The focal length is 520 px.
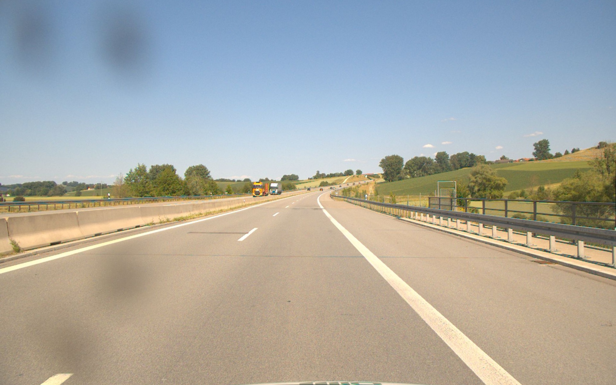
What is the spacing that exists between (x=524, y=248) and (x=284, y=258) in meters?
6.48

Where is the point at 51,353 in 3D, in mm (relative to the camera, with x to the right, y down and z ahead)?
(-2449, 1465, 4848)

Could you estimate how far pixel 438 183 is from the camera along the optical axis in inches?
1201

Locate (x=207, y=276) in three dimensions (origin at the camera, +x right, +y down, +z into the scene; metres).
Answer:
(-1.93, 1.52, 9.47)

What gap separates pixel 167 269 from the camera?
10340 mm

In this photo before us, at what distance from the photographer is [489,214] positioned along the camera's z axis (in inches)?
822

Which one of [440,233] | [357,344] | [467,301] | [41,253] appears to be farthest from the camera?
[440,233]

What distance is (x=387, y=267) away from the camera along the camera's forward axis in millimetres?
10816

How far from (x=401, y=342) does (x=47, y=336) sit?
12.2 ft

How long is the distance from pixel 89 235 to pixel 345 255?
8.44 m

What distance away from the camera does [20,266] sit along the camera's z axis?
10497 millimetres

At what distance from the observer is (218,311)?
679 centimetres

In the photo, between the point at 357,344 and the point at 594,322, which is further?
the point at 594,322

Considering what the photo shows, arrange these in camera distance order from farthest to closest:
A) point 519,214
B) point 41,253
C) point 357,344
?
point 519,214 > point 41,253 > point 357,344

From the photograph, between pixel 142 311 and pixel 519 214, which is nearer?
pixel 142 311

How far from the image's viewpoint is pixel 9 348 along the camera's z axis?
16.7 ft

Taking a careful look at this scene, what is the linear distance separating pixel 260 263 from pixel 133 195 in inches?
2586

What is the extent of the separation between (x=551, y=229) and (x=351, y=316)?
8542 millimetres

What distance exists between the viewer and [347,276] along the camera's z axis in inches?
377

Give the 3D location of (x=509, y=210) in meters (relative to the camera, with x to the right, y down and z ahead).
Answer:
(7.17, 0.73, 18.98)

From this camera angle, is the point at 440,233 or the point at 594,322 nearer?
the point at 594,322

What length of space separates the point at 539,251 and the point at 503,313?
282 inches

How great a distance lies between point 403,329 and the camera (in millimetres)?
5916
